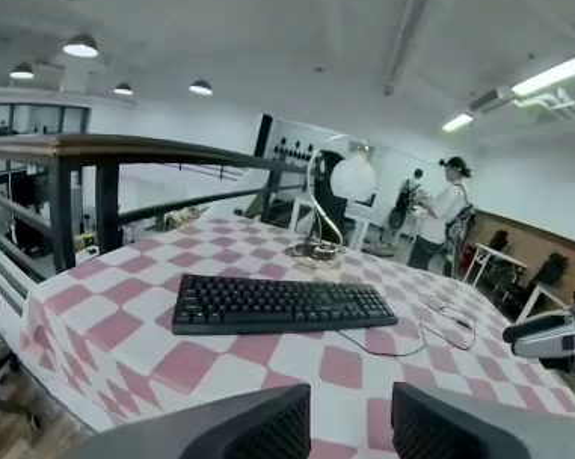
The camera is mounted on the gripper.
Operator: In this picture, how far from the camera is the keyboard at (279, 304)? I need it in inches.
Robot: 17.1 in
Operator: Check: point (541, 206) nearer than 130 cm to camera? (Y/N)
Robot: N
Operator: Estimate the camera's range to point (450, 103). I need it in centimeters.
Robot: 412.6 cm
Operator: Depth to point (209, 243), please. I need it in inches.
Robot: 28.6 in
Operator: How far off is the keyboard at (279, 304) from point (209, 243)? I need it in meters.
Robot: 0.382 m
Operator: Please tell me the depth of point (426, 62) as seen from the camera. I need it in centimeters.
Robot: 331.6 cm
